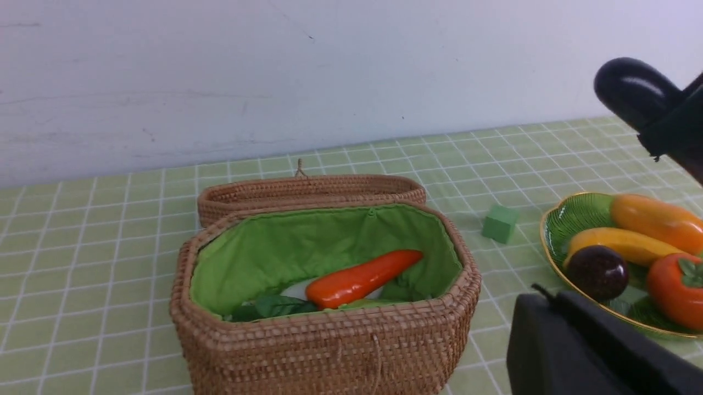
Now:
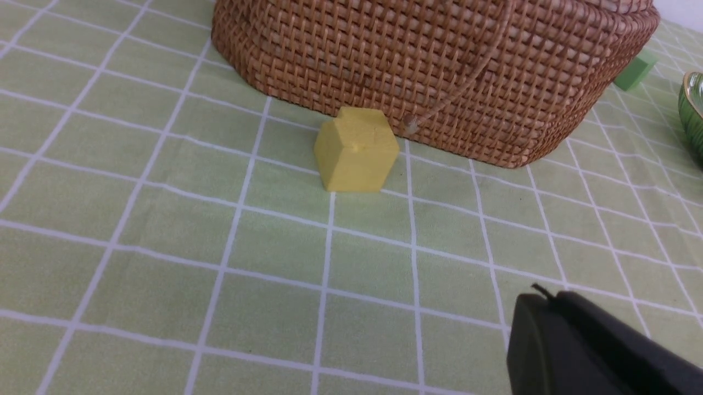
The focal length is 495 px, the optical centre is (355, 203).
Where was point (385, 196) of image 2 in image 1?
out of view
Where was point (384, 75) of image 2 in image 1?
[320, 393]
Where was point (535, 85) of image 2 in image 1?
[419, 361]
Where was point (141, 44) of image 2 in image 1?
out of view
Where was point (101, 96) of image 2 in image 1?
out of view
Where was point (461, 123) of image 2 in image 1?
[384, 393]
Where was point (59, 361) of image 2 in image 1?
out of view
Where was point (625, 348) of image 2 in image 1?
on the gripper
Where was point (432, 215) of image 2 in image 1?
out of view
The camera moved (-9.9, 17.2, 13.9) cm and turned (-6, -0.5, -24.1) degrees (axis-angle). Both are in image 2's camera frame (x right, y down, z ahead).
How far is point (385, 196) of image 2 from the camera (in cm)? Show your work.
Same point in image 1: out of view, so can't triangulate
Estimated depth: about 30.5 cm
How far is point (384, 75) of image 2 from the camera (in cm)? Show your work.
Same point in image 1: (320, 393)
Lens distortion: small
Without the rotation = (320, 393) rotated by (6, 0.5, 24.1) degrees = (264, 308)
Shift in y = 308 - 75 = 233 px
Pixels from centre = 308 - 203 = 105 px
Depth = (focal length * move down - pixels from centre * move ahead) / shift = (495 * 17.2 - 105 * 13.9) / 233 = (8514 - 1459.5) / 233 = 7054.5 / 233 = 30.3 cm
